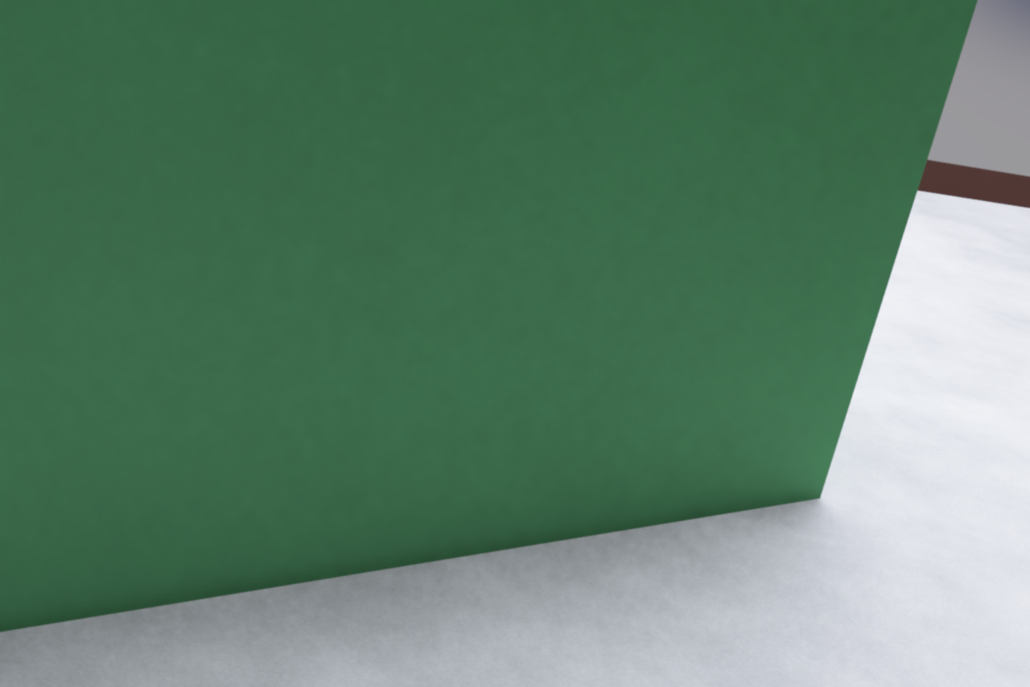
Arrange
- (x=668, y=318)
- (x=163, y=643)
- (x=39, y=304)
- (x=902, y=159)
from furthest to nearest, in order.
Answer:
(x=902, y=159)
(x=668, y=318)
(x=163, y=643)
(x=39, y=304)

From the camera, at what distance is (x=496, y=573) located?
396mm

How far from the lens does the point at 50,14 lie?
0.911ft

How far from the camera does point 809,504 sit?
1.582 ft

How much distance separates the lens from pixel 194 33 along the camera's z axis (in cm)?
29.6

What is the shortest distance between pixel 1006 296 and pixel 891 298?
0.09 meters

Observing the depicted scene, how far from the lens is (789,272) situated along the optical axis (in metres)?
0.43

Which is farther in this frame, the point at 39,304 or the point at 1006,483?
the point at 1006,483

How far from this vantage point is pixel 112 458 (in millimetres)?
324

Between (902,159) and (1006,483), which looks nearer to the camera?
(902,159)

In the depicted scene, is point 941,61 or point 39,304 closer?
point 39,304

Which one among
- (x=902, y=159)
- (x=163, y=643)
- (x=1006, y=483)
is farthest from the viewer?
(x=1006, y=483)

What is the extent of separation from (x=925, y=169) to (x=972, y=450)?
16.405ft

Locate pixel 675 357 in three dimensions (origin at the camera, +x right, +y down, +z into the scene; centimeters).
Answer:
(4.4, 0.4, 41.9)

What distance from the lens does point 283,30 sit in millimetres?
307

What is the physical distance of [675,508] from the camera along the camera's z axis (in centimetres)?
44.6

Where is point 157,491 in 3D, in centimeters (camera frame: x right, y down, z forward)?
(-7.9, 3.3, 33.4)

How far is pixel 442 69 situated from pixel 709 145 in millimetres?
89

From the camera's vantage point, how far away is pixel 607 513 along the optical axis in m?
0.43

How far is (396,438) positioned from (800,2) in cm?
15.3

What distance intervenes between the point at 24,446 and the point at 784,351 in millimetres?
227

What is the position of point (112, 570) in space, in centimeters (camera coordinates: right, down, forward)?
(-8.9, 5.0, 33.6)

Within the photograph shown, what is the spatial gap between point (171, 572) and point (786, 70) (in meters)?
0.20
